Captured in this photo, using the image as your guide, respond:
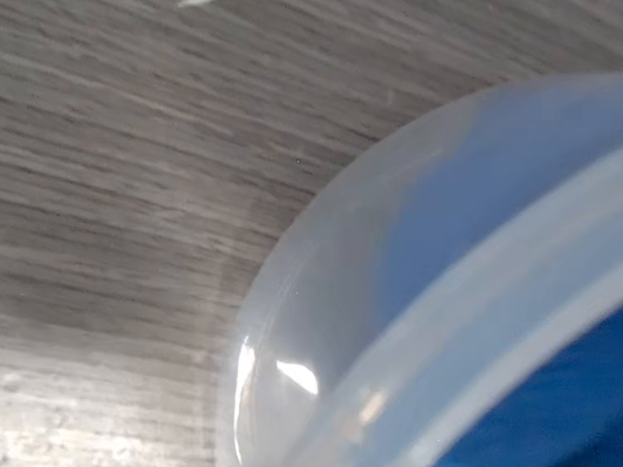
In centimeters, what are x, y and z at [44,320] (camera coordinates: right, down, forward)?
(-5.6, 1.7, 11.4)

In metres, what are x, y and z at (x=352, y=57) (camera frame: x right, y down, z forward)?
(0.007, -0.035, 0.131)

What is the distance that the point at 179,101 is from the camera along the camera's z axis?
0.385 ft

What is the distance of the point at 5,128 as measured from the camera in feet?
0.34

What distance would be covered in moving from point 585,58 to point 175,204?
104mm

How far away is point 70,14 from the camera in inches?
4.14

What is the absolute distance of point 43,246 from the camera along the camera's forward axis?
11.1 centimetres

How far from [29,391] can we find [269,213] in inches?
2.51

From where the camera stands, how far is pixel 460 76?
0.469 feet

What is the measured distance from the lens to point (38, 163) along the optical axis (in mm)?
108

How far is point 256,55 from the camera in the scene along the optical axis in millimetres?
122

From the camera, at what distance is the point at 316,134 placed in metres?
0.13

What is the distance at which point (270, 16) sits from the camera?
0.12 m

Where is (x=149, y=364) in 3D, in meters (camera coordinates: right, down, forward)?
(-0.037, 0.028, 0.125)

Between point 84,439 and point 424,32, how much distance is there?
0.371 feet
